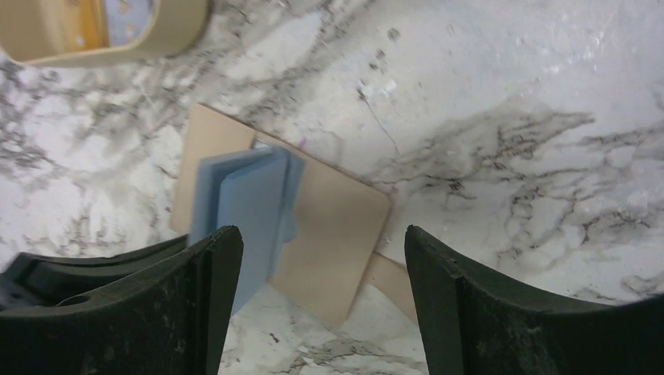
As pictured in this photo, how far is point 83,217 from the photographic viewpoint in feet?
1.149

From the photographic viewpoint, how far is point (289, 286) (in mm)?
252

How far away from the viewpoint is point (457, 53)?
6.73 inches

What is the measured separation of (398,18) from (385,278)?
14.9cm

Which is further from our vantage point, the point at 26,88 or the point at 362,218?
the point at 26,88

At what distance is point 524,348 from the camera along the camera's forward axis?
0.055 m

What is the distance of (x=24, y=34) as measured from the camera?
277 mm

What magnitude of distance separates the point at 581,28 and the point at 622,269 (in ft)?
0.368

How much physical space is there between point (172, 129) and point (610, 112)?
27.2 centimetres

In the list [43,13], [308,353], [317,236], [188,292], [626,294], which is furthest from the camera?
[43,13]

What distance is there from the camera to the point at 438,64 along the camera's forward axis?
176mm

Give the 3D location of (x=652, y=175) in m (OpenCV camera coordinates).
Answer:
(0.139, -0.005, 0.149)

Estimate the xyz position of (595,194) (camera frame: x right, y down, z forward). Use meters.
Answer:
(0.122, 0.003, 0.159)

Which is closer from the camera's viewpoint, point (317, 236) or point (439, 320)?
point (439, 320)

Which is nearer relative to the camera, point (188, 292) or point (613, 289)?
point (188, 292)

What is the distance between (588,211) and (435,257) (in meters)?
0.108

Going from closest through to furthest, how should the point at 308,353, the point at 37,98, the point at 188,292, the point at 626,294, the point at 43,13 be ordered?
1. the point at 188,292
2. the point at 626,294
3. the point at 308,353
4. the point at 43,13
5. the point at 37,98

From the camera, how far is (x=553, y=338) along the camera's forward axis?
0.048 m

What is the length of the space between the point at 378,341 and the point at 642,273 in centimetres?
14.8

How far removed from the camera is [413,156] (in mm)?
192

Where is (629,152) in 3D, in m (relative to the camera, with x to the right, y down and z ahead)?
(0.131, -0.015, 0.150)

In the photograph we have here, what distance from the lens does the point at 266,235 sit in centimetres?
23.2

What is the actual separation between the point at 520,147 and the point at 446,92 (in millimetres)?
45
